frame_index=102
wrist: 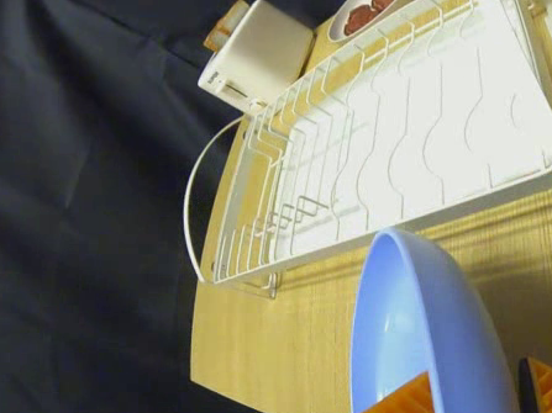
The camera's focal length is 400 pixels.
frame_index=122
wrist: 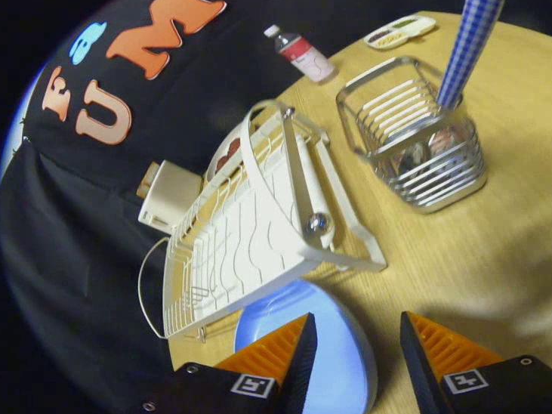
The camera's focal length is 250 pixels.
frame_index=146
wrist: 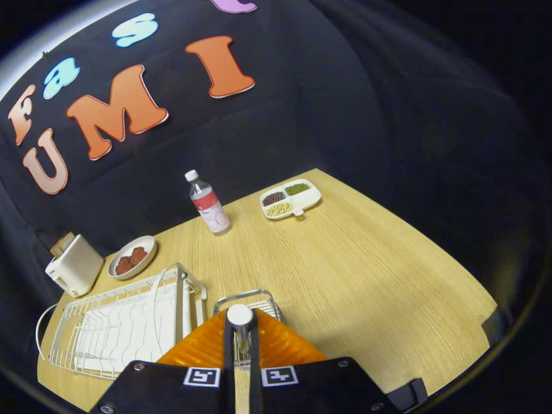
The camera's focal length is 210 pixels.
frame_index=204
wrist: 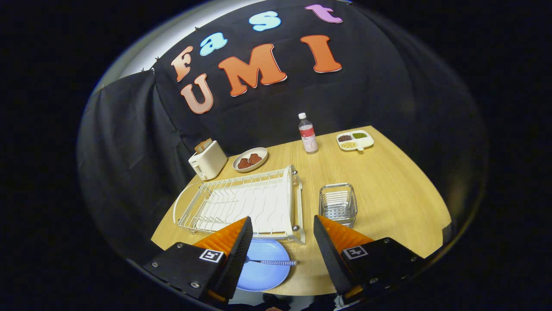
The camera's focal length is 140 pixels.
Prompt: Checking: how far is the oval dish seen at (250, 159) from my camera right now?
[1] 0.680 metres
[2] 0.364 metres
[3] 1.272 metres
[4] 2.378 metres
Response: 1

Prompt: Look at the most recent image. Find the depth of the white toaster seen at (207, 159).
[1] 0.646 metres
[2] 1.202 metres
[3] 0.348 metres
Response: 1

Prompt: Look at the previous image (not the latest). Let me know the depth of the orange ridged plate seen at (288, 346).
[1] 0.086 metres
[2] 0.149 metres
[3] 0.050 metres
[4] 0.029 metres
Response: 1

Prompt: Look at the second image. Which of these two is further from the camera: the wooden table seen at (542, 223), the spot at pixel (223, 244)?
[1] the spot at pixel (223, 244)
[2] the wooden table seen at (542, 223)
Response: 1

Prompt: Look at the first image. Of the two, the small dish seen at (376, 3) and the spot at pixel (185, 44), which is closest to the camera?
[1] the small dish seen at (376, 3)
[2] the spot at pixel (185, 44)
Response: 1

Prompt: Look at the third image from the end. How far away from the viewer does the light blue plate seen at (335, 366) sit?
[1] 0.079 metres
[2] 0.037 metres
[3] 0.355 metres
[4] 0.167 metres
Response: 4

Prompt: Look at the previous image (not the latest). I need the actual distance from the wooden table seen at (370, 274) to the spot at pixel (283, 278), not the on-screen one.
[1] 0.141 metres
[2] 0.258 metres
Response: 1

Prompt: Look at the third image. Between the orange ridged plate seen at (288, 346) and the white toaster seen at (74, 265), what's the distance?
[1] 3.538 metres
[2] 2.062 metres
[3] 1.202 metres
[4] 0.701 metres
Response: 4

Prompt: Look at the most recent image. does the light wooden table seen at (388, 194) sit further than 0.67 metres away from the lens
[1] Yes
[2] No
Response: 2

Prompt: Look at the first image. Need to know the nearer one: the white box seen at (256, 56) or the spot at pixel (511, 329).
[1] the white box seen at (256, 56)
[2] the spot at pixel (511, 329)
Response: 2

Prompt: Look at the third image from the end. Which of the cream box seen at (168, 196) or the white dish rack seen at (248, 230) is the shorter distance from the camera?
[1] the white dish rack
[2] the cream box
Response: 1

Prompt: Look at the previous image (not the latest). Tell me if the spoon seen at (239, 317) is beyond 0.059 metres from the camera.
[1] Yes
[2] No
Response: 1

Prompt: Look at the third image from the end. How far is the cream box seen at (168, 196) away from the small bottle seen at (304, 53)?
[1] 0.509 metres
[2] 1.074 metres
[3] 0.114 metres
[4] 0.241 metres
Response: 1

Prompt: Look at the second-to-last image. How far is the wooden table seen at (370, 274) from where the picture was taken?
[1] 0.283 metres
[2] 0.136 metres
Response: 1

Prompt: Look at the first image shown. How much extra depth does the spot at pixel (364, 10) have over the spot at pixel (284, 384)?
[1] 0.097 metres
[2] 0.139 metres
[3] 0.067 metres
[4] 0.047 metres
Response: 2

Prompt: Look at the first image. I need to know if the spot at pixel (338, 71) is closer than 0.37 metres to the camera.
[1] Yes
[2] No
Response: 2

